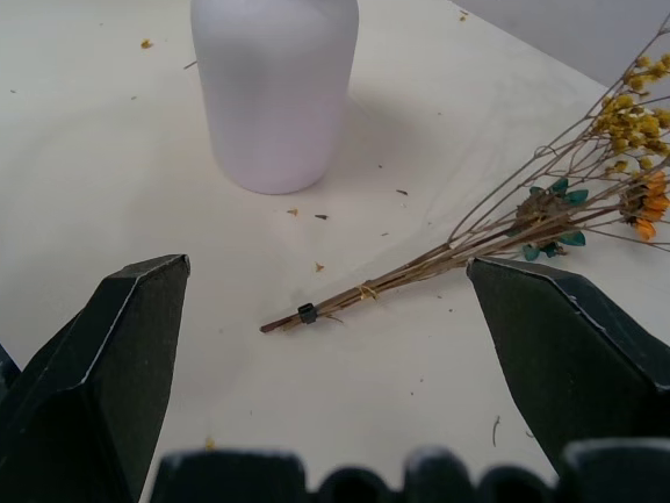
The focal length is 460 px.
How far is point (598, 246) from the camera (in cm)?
26.3
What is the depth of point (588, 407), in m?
0.068
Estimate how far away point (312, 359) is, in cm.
22.4
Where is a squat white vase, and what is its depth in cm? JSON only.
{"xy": [273, 14], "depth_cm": 18.0}
